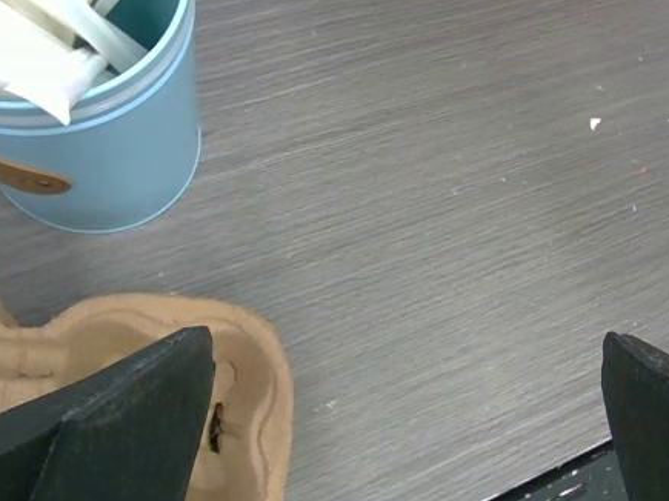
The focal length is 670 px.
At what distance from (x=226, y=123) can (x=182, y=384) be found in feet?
0.894

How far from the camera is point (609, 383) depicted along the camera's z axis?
136 millimetres

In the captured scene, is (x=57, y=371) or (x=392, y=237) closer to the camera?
(x=57, y=371)

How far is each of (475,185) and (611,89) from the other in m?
0.129

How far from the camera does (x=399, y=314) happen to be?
0.379m

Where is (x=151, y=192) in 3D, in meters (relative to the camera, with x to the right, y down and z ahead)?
(-0.086, -0.028, 0.333)

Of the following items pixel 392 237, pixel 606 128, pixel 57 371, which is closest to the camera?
pixel 57 371

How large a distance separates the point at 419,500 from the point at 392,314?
10.3 cm

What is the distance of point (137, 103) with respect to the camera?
237 mm

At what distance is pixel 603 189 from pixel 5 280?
351 mm

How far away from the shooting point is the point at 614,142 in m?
0.431

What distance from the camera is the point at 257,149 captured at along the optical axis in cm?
38.6

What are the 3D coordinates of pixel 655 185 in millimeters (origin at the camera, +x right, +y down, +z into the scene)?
(219, -45, 429)

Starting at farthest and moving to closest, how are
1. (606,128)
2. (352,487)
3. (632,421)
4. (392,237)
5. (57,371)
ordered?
(606,128), (392,237), (352,487), (57,371), (632,421)

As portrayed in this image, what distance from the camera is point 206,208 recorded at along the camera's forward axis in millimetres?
374

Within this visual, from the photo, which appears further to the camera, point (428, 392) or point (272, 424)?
point (428, 392)

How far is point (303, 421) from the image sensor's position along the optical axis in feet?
1.174

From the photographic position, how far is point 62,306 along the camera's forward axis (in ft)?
1.149

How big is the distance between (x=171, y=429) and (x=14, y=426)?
1.49 inches

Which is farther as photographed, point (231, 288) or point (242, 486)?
point (231, 288)

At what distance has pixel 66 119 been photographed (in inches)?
6.43

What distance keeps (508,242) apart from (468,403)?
10.1cm

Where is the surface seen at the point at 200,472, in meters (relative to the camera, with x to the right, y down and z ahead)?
(-0.058, 0.099, 0.303)
